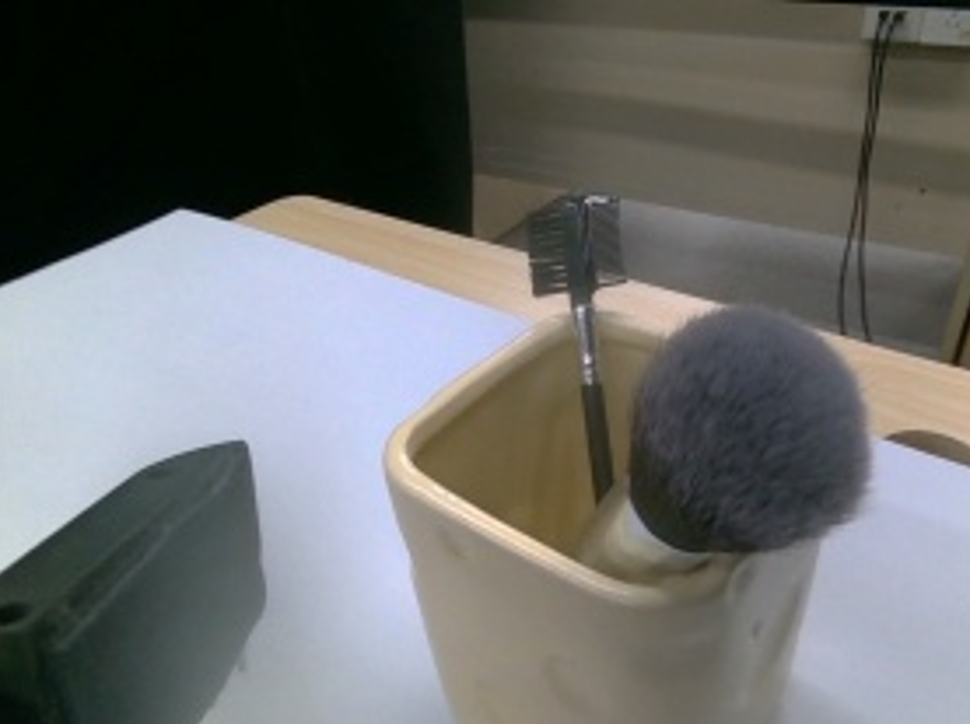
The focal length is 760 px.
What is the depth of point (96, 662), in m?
0.061
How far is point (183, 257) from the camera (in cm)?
50.7
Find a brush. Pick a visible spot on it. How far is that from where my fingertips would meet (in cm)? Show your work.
Where the fingertips would meet: pixel (612, 462), depth ≈ 11.2 cm
Brush: pixel (751, 452), depth ≈ 9.7 cm
Forward = object depth - fingertip depth = 9.7 - 11.2 = -1.5 cm
Right of the fingertips ≈ 1.7 cm
Down from the fingertips ≈ -0.2 cm
Total distance = sqrt(forward^2 + right^2 + down^2) = sqrt((-1.5)^2 + 1.7^2 + (-0.2)^2) = 2.3 cm
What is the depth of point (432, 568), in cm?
16.4
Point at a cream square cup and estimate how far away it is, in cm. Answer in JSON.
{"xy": [611, 680], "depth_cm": 14.2}
